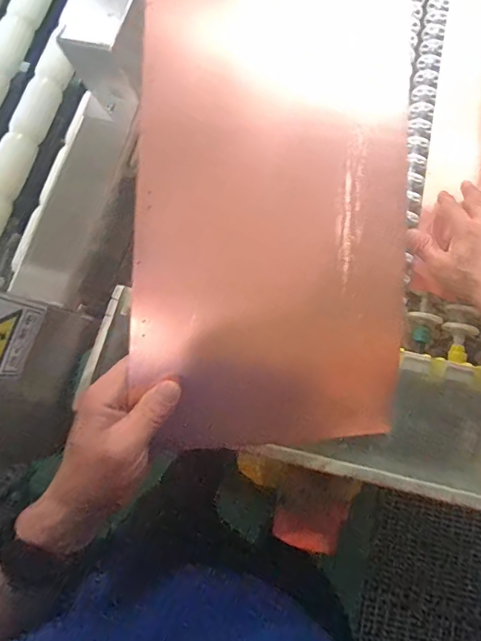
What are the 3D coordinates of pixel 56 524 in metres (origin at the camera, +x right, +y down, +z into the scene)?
(-0.131, 0.143, 0.361)

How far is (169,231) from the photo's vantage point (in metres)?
0.347

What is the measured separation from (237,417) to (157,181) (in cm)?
21.9

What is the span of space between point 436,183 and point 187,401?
40.3 cm

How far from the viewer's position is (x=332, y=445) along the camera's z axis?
460mm

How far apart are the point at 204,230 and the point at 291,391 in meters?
0.173

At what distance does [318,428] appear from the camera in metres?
0.426

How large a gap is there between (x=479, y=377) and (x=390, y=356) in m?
0.111

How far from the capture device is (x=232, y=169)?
1.151 ft

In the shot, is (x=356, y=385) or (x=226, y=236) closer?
(x=226, y=236)

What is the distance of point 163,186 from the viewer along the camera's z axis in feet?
1.092

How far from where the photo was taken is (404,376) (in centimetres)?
45.5

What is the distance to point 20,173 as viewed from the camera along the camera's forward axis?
0.601 metres

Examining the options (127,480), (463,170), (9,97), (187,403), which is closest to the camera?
(127,480)

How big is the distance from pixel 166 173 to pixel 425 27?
52.2 cm

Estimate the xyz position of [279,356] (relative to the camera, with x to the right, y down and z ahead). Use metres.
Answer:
(0.039, 0.031, 0.414)

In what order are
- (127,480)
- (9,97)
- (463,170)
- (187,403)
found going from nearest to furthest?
(127,480)
(187,403)
(463,170)
(9,97)

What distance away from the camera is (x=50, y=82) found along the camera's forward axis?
23.53 inches

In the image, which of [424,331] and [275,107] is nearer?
[275,107]

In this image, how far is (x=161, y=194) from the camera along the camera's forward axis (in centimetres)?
33.4

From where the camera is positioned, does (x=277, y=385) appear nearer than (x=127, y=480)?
No

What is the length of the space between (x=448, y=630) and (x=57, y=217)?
0.544m

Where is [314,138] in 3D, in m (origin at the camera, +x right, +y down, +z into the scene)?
(0.067, -0.166, 0.367)
